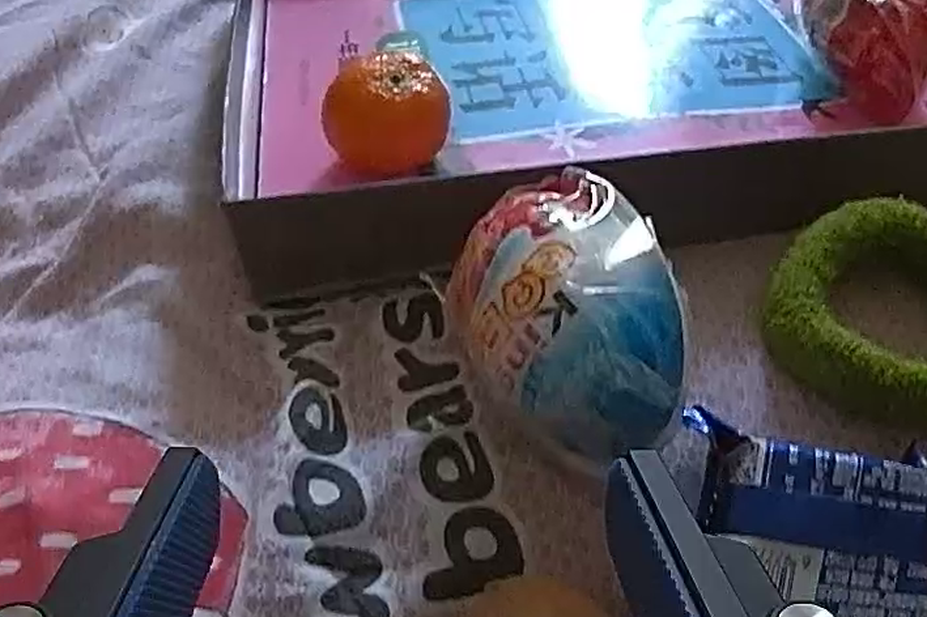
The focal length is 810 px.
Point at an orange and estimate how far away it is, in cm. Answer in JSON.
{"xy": [385, 106], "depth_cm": 24.0}
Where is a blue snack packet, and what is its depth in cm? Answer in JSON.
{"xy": [836, 524], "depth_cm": 14.4}
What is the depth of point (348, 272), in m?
0.228
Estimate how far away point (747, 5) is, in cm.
33.6
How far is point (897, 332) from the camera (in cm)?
19.9
